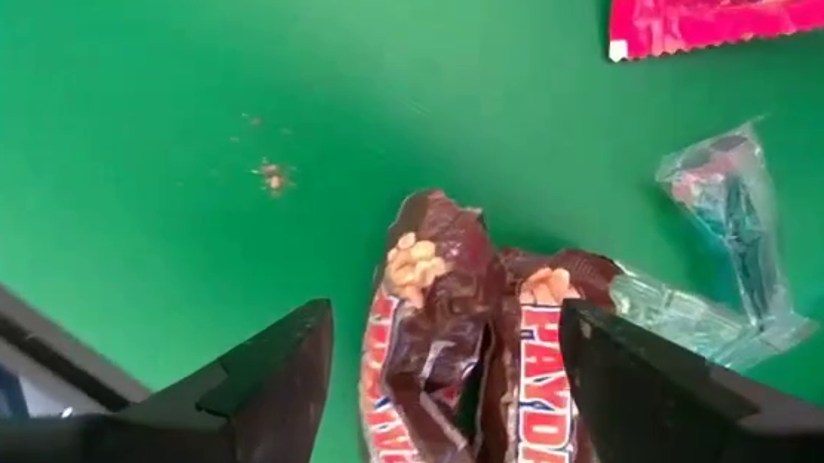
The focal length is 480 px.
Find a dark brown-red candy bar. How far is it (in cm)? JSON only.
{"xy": [440, 276], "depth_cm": 11.3}
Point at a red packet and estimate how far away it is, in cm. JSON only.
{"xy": [680, 11], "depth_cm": 13.1}
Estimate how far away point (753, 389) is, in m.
0.065
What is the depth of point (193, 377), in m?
0.067
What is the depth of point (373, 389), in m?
0.120
